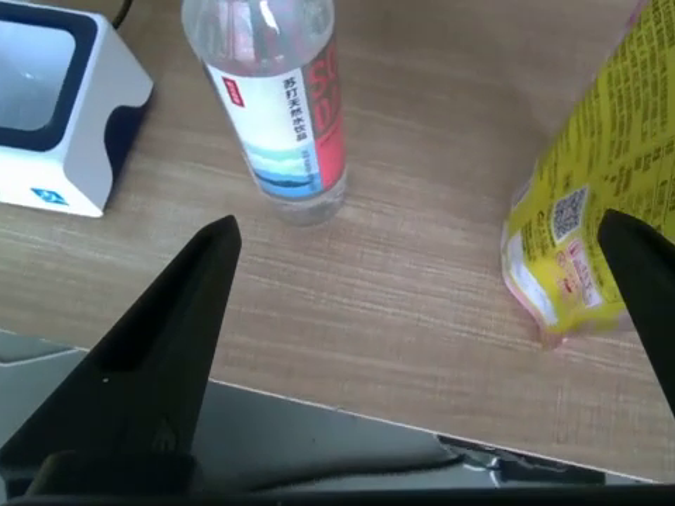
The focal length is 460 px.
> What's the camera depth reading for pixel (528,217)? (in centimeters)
approximately 25.7 cm
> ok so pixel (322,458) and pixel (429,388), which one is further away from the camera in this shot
pixel (322,458)
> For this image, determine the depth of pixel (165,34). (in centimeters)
approximately 36.3 cm
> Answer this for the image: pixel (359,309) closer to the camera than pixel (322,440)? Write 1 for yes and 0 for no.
1
